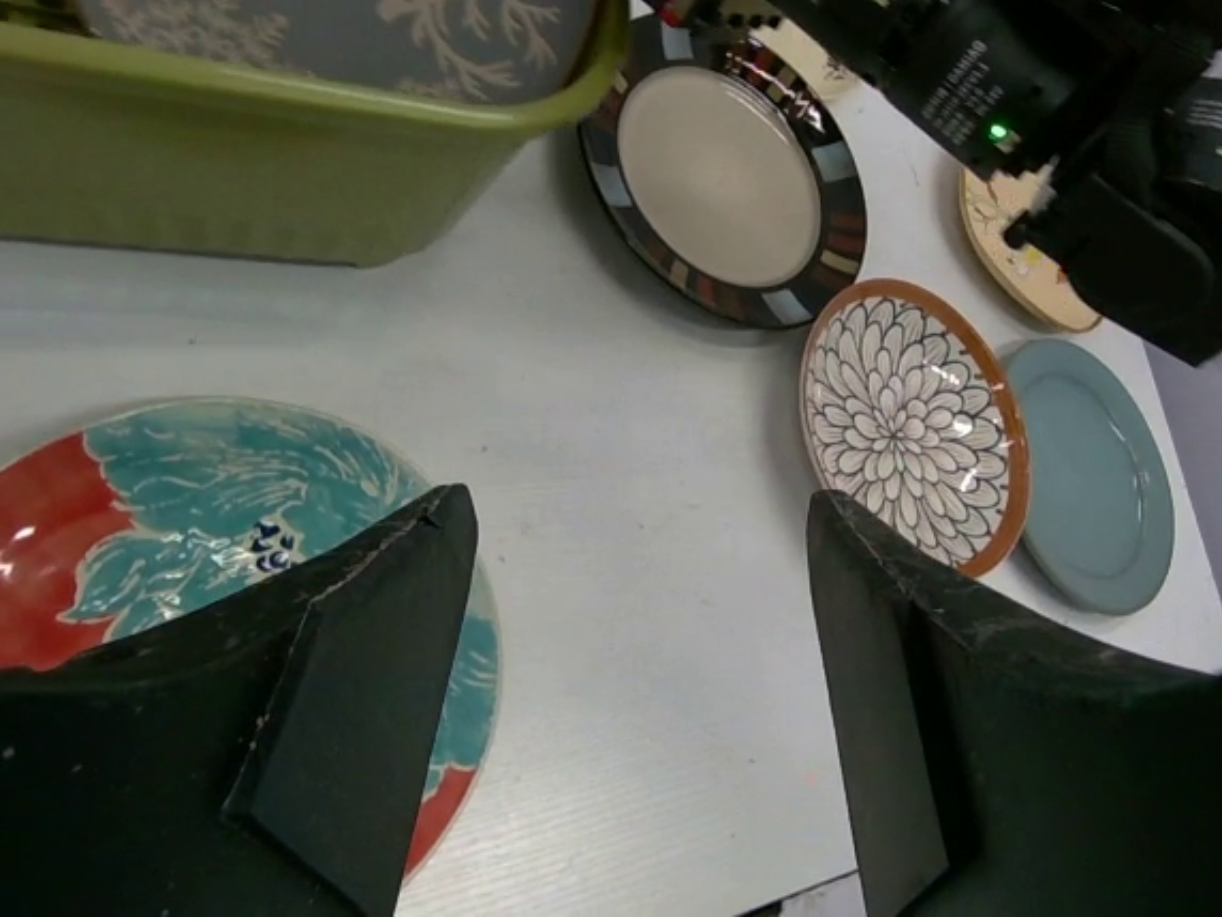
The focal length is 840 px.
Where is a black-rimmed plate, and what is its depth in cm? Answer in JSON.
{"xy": [723, 178], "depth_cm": 55.0}
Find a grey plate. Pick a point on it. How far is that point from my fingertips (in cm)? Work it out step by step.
Where the fingertips would meet: pixel (637, 506), depth ~ 14.9 cm
Grey plate: pixel (1099, 526), depth ~ 66.3 cm
Forward = object depth - fingertip depth = 66.3 - 14.9 = 51.4 cm
Right of the fingertips ~ 34.8 cm
Down from the fingertips ~ 7.4 cm
Straight-line distance = sqrt(forward**2 + right**2 + down**2) = sqrt(51.4**2 + 34.8**2 + 7.4**2) = 62.5 cm
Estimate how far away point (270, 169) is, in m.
0.303
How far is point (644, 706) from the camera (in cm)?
42.6
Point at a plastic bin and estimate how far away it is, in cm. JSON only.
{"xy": [131, 146], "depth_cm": 27.6}
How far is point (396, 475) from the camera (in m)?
0.370
